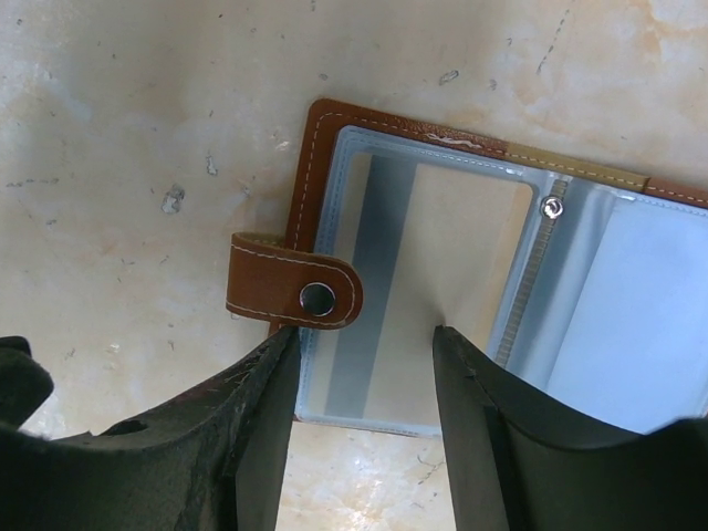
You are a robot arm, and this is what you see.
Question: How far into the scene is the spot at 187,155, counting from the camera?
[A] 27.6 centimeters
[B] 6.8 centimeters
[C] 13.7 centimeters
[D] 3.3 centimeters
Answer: C

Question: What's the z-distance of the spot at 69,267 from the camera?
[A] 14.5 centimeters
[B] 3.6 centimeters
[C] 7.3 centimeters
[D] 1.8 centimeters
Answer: A

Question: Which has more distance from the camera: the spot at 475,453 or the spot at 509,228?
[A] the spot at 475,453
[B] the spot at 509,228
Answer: B

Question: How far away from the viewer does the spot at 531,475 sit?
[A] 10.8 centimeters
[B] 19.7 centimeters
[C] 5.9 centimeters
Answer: C

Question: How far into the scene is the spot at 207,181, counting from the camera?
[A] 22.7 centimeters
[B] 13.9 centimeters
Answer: B

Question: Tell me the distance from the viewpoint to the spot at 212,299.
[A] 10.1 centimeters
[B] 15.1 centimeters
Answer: B

